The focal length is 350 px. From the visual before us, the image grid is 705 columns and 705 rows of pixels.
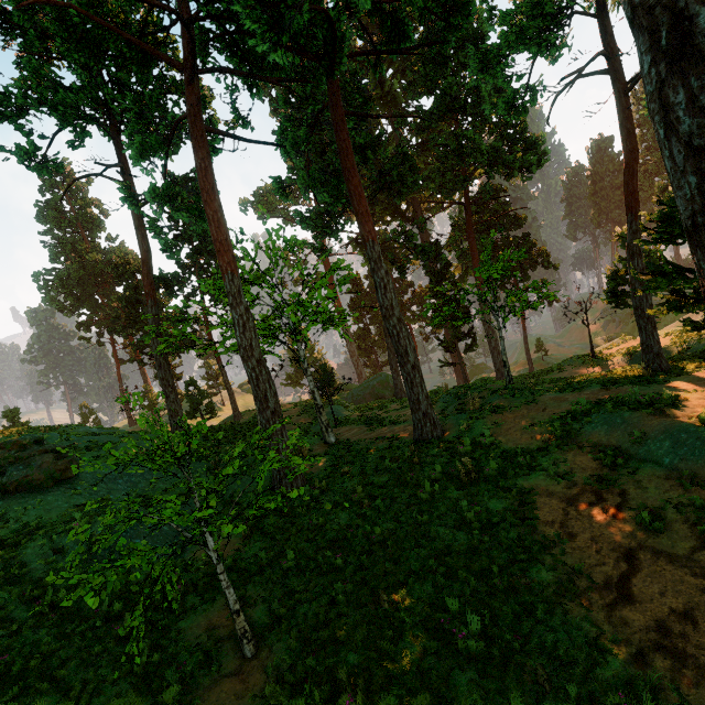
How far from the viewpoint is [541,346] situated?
51312 mm

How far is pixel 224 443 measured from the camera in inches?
808

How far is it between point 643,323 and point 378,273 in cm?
1320

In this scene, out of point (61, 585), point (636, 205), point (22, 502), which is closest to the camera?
point (61, 585)

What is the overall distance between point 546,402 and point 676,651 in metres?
10.7

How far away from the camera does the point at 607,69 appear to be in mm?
15586

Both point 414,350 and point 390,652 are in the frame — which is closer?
point 390,652

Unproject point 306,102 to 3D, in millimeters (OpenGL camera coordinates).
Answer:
(-3435, 18746, -26484)

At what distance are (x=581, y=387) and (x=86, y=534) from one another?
17.9 m

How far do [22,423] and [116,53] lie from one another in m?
46.4

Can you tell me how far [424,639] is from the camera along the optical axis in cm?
625

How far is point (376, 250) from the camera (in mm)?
15469

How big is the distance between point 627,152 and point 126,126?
2954 cm

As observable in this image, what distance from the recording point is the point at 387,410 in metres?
25.4

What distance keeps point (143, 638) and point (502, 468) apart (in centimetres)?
1030

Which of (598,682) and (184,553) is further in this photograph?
(184,553)

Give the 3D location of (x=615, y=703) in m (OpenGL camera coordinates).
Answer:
(3.41, -4.55, -4.57)

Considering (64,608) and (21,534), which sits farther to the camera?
(21,534)

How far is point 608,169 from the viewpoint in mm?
67562

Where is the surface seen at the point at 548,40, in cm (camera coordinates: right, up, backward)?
(711, 1136, -1282)

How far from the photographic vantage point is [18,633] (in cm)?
741

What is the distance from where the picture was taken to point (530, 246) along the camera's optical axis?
3947cm

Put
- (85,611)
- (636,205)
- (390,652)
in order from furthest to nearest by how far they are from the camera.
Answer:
(636,205), (85,611), (390,652)
